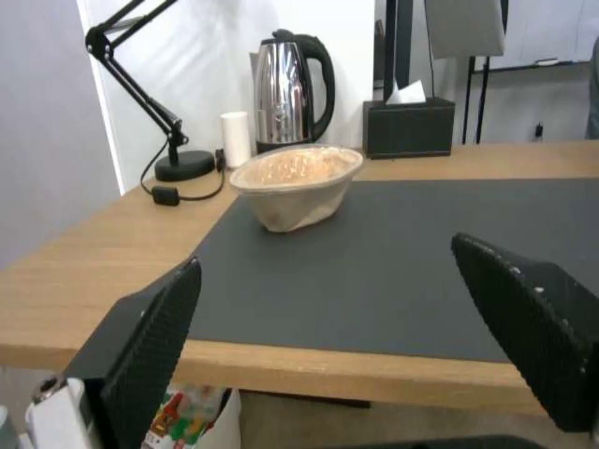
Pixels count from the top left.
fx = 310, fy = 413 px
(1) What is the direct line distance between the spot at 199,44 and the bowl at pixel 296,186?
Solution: 64.8 cm
